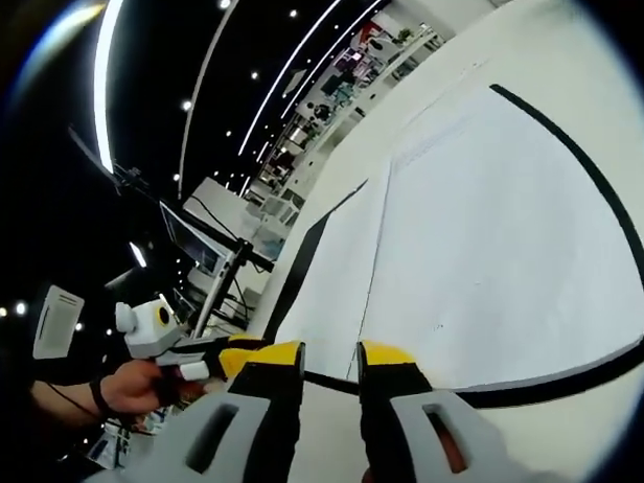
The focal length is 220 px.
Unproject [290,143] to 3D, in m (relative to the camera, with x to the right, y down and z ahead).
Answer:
(-0.829, -2.533, 5.298)

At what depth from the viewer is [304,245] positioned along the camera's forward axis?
1.608ft

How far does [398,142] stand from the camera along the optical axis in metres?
0.350

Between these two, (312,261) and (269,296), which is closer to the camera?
(312,261)

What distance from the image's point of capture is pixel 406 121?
1.250 ft

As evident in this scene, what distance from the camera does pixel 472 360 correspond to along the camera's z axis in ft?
0.242

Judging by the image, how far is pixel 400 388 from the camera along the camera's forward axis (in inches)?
2.62

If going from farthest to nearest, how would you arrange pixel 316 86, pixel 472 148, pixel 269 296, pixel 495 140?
pixel 316 86 → pixel 269 296 → pixel 472 148 → pixel 495 140

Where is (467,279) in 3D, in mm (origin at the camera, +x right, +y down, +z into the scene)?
(82, 21, 103)

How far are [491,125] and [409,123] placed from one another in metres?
0.247

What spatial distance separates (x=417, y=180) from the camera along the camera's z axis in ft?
0.694

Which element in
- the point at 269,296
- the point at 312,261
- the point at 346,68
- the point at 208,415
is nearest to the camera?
the point at 208,415

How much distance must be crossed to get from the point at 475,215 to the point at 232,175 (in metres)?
5.748

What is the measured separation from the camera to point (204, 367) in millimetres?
186

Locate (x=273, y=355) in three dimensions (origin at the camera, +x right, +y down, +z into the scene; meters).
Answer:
(-0.022, 0.051, 0.088)

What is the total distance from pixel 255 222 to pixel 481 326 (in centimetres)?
431.9

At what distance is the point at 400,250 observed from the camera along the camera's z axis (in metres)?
0.177

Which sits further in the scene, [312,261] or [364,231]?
[312,261]

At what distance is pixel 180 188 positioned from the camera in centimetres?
380.2

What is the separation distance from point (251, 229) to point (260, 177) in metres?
1.668

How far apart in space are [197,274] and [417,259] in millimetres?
6243

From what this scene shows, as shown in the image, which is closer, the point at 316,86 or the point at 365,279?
the point at 365,279

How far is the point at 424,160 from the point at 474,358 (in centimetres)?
21.1
